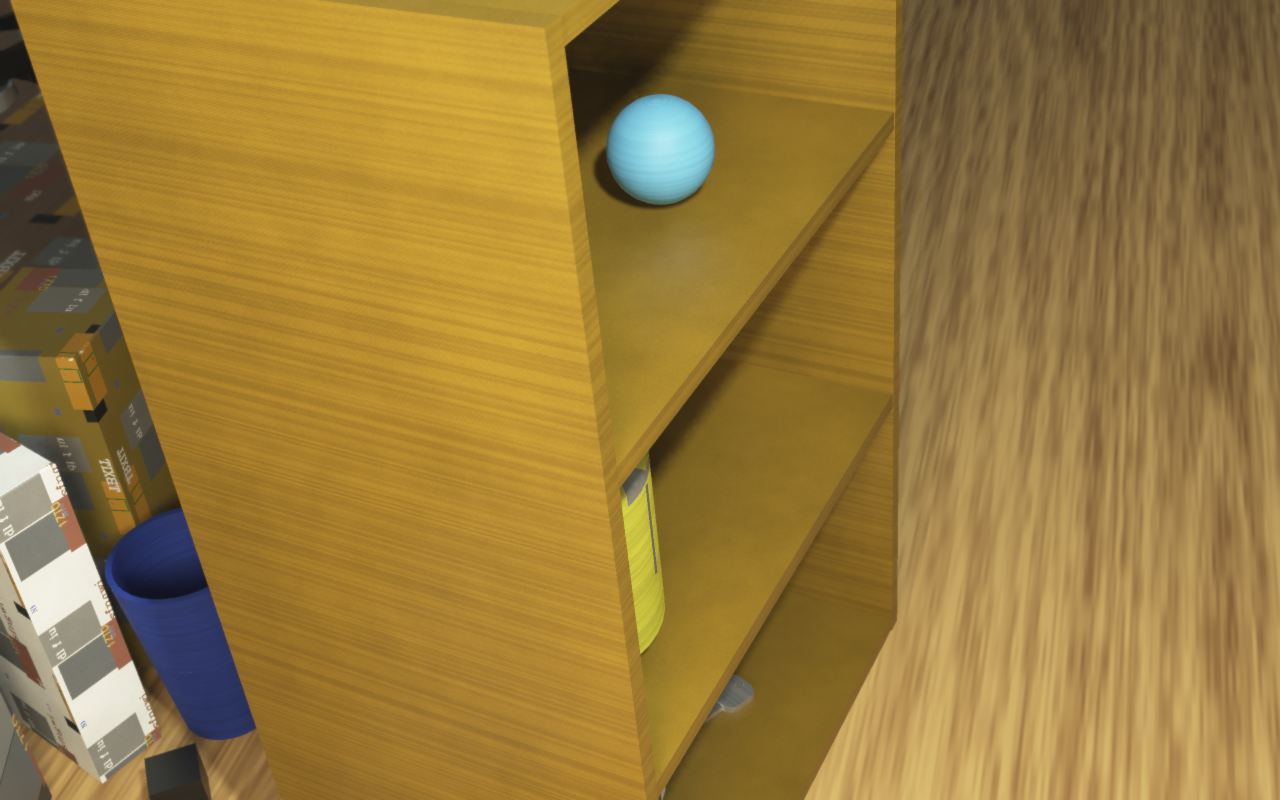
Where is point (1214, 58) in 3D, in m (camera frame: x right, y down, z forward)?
(0.466, -0.277, 1.287)

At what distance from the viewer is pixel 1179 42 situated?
4.319 feet

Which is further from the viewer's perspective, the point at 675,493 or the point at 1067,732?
the point at 1067,732

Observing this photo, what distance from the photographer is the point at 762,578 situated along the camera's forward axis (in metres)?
0.625

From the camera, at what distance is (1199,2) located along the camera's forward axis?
1377mm

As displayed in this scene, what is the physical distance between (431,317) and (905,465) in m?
0.504

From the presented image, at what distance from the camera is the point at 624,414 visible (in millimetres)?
485

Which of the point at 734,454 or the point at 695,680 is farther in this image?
the point at 734,454

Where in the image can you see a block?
(177,775)

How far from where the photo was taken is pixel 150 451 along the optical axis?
77.4 cm

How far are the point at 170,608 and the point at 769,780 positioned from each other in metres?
0.282

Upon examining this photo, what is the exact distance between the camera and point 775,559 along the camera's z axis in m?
0.633

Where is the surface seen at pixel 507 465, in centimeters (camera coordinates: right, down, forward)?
(-4.0, 2.0, 47.3)

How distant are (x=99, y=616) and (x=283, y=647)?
180 millimetres

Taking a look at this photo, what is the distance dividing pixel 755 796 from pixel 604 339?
28.5 cm

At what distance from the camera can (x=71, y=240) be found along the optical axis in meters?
2.530

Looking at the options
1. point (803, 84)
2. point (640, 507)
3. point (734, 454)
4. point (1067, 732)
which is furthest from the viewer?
point (1067, 732)

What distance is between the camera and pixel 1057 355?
978 millimetres
